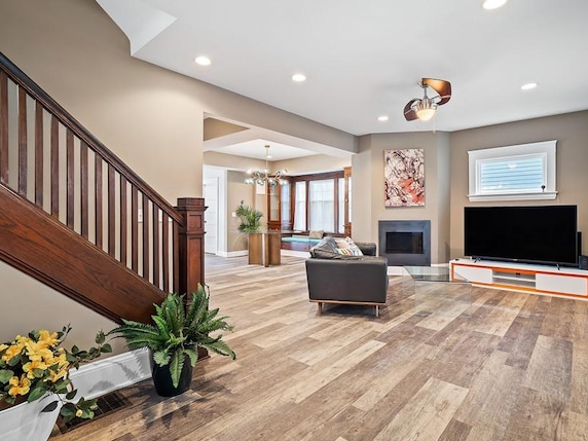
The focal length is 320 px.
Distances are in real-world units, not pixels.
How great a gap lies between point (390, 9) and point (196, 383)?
10.4 feet

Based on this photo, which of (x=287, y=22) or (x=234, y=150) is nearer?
(x=287, y=22)

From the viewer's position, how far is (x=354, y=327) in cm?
347

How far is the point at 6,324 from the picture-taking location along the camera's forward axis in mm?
1851

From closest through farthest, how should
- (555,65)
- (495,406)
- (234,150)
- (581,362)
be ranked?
(495,406) → (581,362) → (555,65) → (234,150)

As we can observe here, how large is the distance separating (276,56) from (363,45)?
2.79ft

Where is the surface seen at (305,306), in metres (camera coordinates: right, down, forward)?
(0.16, 1.15, 4.25)

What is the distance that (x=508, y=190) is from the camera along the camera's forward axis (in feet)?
17.8

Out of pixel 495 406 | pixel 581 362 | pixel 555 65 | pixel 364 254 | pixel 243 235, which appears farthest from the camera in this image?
pixel 243 235

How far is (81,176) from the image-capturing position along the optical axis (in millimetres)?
2126

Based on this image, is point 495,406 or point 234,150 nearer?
point 495,406

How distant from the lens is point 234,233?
31.1 ft

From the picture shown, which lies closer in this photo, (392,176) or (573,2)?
(573,2)

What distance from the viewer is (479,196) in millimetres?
5733

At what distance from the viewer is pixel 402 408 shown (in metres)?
2.04

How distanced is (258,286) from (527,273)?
4.28 meters

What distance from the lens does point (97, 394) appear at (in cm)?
224

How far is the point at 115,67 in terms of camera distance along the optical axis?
3070mm

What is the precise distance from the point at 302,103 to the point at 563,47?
2.89m

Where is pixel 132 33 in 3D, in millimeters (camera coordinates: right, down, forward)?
(-1530, -1769, 3056)

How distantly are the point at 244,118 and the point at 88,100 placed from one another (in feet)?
6.03

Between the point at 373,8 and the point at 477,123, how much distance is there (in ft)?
13.3

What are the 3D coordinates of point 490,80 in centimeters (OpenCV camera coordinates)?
(232, -165, 374)
